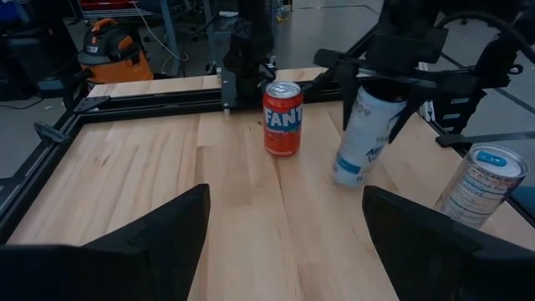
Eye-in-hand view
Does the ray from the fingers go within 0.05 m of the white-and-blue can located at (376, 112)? nope
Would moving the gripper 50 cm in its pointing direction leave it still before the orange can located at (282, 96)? nope
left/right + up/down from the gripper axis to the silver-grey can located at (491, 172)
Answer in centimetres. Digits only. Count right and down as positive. [21.5, 5.6]
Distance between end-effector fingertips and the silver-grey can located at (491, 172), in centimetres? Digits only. 27.0
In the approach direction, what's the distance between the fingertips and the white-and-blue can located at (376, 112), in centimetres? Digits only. 22.7
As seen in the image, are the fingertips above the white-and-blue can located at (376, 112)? nope
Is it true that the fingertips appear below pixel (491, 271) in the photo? nope
